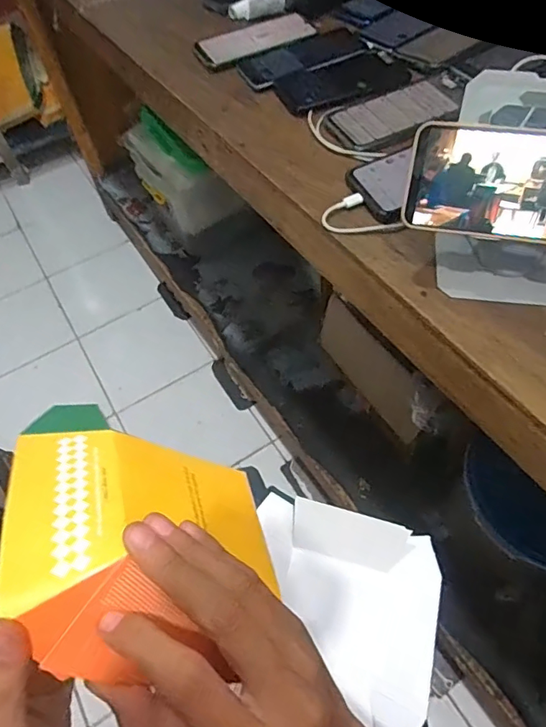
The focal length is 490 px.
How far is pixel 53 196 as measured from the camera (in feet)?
5.99

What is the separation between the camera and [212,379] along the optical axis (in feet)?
4.34

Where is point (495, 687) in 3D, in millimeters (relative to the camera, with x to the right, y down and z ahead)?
(368, 536, 804)

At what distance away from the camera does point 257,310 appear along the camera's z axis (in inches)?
48.43

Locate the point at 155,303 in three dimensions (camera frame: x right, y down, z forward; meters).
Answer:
(-0.363, -0.186, 1.504)

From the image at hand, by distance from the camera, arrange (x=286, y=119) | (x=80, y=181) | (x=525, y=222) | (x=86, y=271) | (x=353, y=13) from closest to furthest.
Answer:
(x=525, y=222) < (x=286, y=119) < (x=353, y=13) < (x=86, y=271) < (x=80, y=181)

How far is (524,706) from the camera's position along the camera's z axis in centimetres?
78.1

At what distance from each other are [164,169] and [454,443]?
957 mm

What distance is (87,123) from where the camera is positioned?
4.917 ft

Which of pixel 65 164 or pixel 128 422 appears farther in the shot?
pixel 65 164

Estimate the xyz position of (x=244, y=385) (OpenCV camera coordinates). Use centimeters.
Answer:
(-7.8, 5.9, 130.6)

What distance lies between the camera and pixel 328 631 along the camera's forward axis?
43.5 centimetres

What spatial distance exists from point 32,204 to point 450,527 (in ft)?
5.86

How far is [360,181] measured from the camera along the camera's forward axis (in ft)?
1.64

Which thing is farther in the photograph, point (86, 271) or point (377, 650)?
point (86, 271)

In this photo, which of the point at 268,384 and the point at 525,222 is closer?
the point at 525,222

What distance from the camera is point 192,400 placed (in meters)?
1.30

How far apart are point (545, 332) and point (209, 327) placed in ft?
3.16

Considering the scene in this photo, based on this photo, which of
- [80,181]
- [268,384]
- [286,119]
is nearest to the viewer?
[286,119]

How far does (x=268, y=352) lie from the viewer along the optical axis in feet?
3.91

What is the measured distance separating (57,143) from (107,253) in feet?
2.11

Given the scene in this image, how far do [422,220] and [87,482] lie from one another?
0.32 metres

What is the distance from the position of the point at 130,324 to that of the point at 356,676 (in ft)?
4.01
